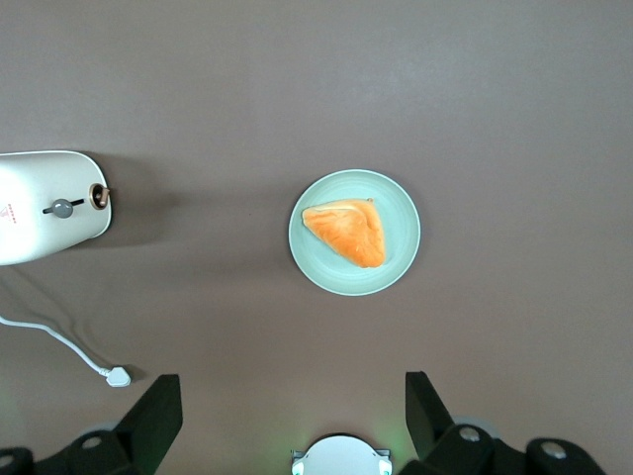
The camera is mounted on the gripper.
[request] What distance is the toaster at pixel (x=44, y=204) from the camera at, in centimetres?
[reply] Approximately 45.6 cm
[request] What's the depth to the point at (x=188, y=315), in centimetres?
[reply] Approximately 65.0 cm
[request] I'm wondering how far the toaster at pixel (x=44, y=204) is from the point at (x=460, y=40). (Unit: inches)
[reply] Approximately 22.9 in
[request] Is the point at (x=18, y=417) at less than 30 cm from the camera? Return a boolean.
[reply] False
